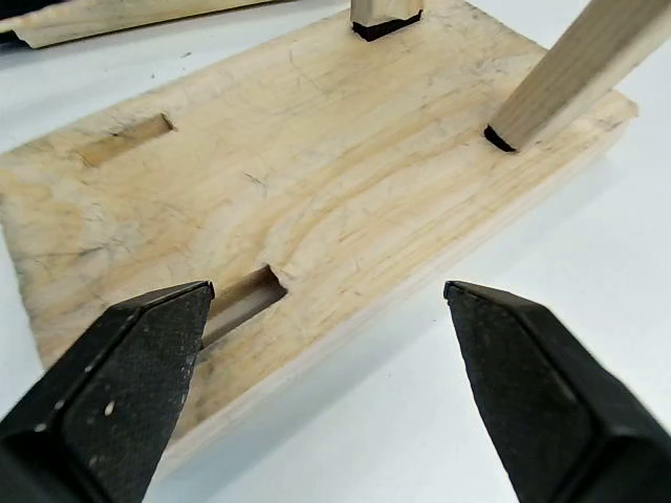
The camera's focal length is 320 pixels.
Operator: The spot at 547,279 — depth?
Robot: Approximately 0.136 m.
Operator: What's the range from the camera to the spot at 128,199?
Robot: Roughly 0.124 m.
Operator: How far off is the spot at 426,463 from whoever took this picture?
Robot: 0.108 m or so.
